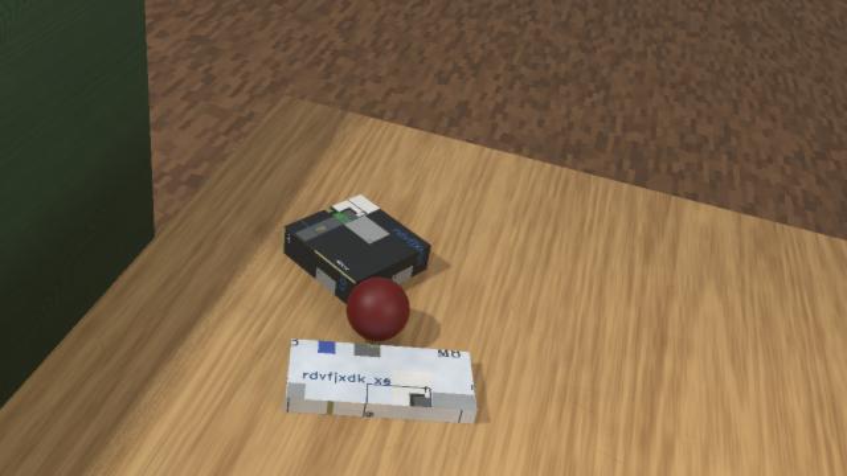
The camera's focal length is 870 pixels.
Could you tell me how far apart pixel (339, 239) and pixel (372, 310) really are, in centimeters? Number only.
14
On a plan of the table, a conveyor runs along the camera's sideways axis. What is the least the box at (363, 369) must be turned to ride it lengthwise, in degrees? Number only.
3
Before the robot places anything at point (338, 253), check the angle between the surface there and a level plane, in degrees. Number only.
0
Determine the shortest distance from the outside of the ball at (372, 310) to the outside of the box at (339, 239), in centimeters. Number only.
1
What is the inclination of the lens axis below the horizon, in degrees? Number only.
36
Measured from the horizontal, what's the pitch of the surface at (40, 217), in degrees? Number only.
90
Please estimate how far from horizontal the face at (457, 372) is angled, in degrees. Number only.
0
